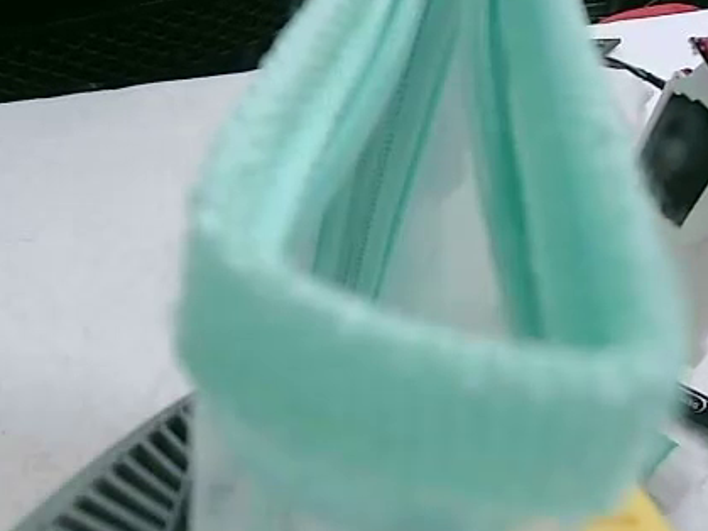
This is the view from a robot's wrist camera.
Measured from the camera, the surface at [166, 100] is forty-four centimetres away.
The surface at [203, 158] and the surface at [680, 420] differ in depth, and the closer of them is the surface at [680, 420].
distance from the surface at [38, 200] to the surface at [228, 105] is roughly thirteen centimetres
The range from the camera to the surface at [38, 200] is thirty-seven centimetres.
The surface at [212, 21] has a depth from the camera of seventy centimetres.
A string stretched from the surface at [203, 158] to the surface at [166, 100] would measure six centimetres.
